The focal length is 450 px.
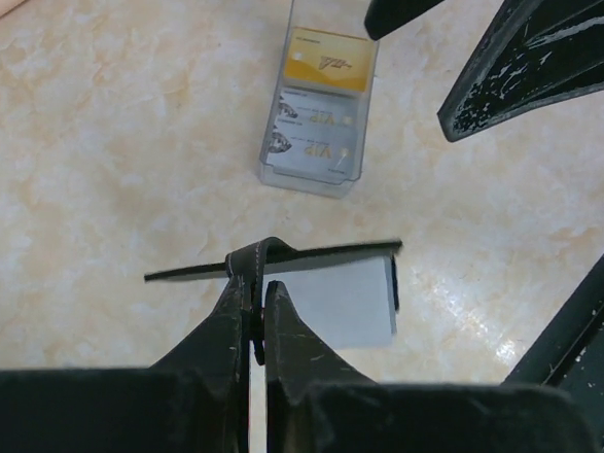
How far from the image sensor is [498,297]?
469 millimetres

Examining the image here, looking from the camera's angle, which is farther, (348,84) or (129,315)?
(348,84)

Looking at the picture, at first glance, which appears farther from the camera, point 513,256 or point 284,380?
point 513,256

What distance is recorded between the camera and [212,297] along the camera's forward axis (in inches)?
17.23

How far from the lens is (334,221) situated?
469 millimetres

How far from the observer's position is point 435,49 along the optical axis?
0.528 metres

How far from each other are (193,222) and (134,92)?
0.165 metres

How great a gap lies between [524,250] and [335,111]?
24.3 cm

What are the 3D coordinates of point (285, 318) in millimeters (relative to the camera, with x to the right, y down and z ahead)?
(-4, 22, 107)

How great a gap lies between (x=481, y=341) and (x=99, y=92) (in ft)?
1.575

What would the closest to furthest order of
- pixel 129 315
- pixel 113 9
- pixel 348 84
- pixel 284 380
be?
pixel 284 380
pixel 129 315
pixel 348 84
pixel 113 9

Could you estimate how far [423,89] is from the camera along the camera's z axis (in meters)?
0.515

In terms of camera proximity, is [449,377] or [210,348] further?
[449,377]

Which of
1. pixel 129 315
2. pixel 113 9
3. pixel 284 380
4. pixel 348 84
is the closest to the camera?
pixel 284 380

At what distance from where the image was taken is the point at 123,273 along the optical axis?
43.3 cm

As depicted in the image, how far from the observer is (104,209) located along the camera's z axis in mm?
445

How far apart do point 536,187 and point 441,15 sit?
22.6 cm

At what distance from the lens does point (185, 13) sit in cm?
50.6

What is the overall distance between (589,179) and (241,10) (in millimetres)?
428

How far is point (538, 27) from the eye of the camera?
0.141m

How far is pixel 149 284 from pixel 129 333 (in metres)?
0.051

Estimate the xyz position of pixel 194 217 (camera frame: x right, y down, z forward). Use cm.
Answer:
(-11.2, -0.9, 45.4)

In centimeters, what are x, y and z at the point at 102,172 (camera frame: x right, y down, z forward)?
(-21.2, -5.7, 45.4)
